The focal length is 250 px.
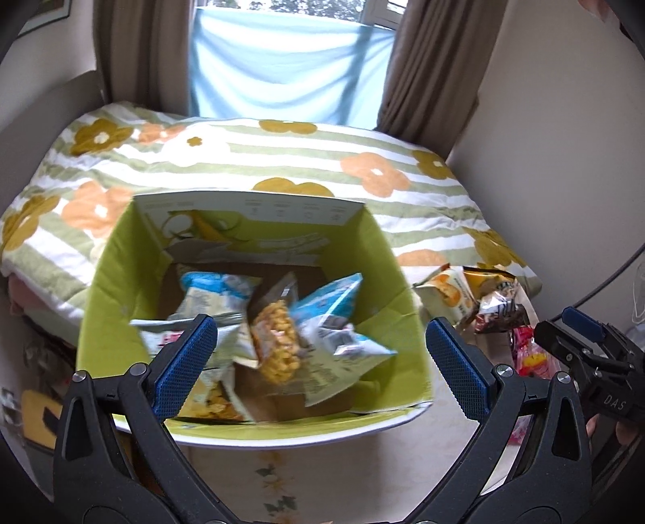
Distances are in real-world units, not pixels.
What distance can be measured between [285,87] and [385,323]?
3.811 feet

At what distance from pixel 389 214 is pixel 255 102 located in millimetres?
847

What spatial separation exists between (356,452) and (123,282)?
30.7 cm

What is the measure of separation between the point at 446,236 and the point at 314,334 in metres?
0.62

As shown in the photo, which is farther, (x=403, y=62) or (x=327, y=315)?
(x=403, y=62)

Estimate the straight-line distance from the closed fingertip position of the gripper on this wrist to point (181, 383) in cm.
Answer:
8.1

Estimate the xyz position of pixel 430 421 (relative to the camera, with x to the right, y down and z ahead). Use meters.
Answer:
(0.135, 0.217, 0.232)

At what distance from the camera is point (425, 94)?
3.222 ft

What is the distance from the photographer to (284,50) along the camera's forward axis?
86.5 centimetres

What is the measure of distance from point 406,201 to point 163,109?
1.14 meters

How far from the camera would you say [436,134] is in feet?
3.70

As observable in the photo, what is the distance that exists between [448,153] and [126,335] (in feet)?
4.82

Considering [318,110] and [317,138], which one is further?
[318,110]

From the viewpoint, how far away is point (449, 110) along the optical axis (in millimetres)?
1022

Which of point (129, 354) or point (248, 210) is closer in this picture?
point (129, 354)

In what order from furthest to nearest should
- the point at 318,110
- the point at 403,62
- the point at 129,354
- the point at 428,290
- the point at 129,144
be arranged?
1. the point at 318,110
2. the point at 403,62
3. the point at 129,144
4. the point at 428,290
5. the point at 129,354

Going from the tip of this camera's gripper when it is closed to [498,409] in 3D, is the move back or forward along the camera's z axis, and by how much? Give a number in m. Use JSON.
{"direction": "back", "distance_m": 0.086}

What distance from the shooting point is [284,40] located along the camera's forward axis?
83.0 centimetres

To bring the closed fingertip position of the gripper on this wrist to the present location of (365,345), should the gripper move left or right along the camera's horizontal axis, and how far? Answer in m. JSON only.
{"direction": "right", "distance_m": 0.039}

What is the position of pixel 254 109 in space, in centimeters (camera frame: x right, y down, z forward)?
(-33.0, -67.3, 104.8)

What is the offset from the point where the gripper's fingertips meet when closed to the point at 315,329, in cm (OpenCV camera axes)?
(-0.6, 3.8, 7.9)

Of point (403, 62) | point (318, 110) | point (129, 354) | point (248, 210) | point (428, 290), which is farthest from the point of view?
point (318, 110)

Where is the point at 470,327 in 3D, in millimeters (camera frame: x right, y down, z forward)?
(222, 120, 312)

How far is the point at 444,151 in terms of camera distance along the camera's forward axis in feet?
3.85

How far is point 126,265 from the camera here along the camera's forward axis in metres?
0.20

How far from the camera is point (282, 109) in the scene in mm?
1079

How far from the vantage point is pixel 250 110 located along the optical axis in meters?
1.05
